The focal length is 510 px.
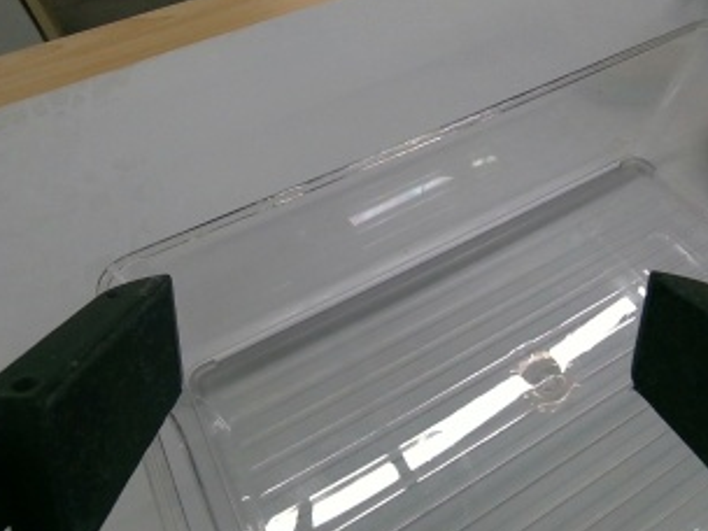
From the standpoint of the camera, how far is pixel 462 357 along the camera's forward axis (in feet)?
0.680

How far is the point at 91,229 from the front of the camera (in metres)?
0.250

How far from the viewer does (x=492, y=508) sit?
0.176m

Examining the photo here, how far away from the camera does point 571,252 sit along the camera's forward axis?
0.773 feet

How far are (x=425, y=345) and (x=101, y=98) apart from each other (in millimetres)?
251

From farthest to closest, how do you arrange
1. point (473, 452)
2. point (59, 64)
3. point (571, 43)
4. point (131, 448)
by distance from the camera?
point (59, 64)
point (571, 43)
point (473, 452)
point (131, 448)

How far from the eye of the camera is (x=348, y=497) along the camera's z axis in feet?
0.586

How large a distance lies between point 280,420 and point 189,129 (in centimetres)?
18.2

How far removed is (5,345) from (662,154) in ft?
1.097

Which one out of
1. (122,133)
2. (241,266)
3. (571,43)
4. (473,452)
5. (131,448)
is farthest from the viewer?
(571,43)

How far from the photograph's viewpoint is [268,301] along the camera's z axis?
0.225 metres

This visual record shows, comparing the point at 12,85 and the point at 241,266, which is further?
the point at 12,85

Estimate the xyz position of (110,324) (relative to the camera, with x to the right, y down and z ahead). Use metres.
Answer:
(-0.037, 0.009, 0.075)

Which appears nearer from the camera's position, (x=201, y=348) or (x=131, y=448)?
(x=131, y=448)

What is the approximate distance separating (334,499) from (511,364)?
87 mm

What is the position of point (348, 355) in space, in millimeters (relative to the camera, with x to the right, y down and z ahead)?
(-2, 37, 210)

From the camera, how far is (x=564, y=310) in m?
0.219

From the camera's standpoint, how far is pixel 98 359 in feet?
0.226

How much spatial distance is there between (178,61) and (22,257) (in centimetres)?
16.4

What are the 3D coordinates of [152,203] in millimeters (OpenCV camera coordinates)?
(-104, -32, 259)

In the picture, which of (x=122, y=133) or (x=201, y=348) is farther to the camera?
(x=122, y=133)

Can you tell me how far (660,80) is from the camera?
0.303 metres

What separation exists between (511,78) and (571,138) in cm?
6.0
